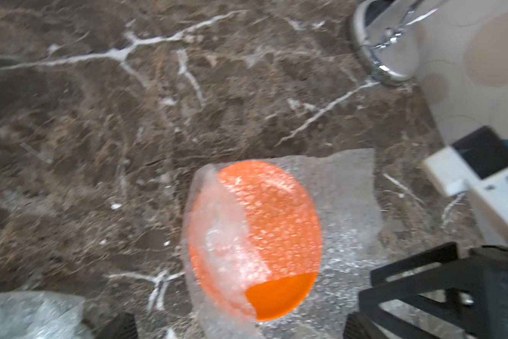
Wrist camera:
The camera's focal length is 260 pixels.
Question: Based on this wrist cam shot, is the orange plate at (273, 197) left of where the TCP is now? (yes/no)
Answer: no

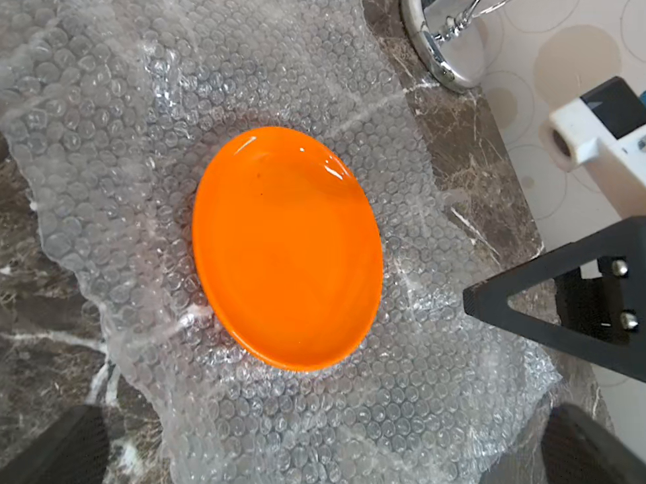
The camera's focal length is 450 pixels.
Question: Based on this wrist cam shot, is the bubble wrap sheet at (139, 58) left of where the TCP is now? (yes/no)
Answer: yes

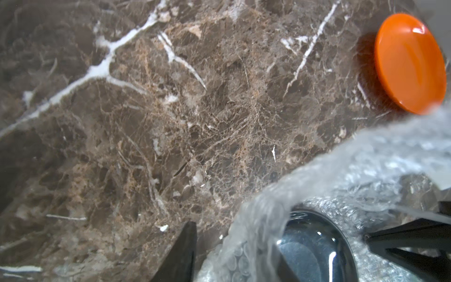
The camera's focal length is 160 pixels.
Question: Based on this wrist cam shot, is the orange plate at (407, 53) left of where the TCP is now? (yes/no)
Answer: no

